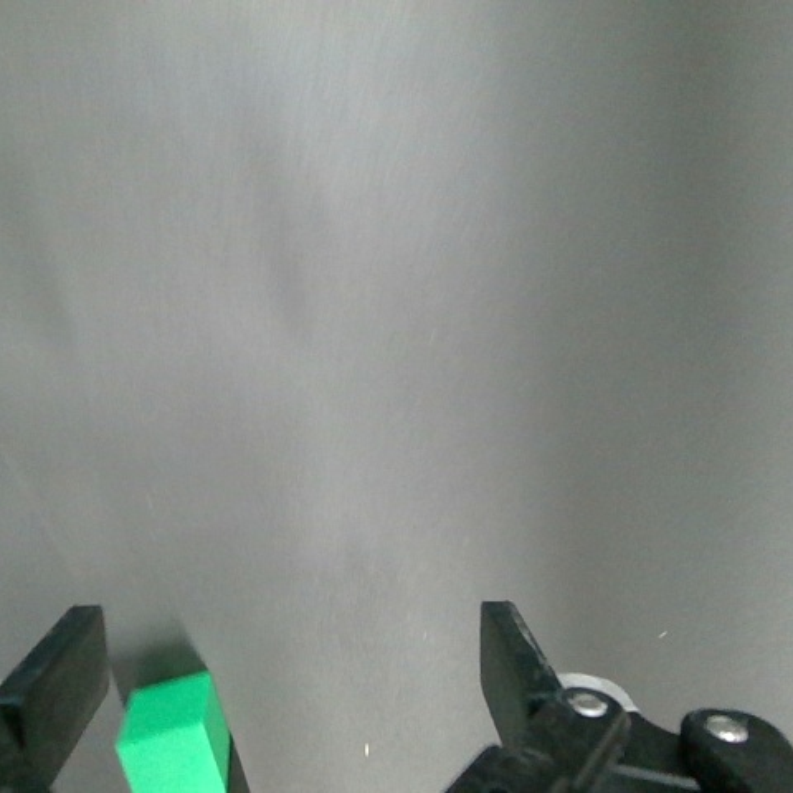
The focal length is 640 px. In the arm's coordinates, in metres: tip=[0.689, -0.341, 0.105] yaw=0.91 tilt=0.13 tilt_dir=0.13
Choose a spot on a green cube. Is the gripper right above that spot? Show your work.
Green cube: at (174, 742)
Where the gripper would land: (287, 503)
Gap right in the picture ≈ -0.049 m
Gap up in the picture ≈ -0.087 m
Picture right, in the arm's axes = (cos(yaw), sin(yaw)) = (cos(0.91), sin(0.91)) = (0.614, 0.790)
Picture up, in the arm's axes = (-sin(yaw), cos(yaw)) = (-0.790, 0.614)
Move = gap right × picture right + gap up × picture up = -0.049 × (0.614, 0.790) + (-0.087) × (-0.790, 0.614) = (0.039, -0.092) m
Target = tip + move = (0.689, -0.341) + (0.039, -0.092) = (0.728, -0.433) m
Distance to move = √(0.039² + (-0.092)²) = 0.100 m
Lined up (within 0.02 m)? 0.100 ≥ 0.02, so no
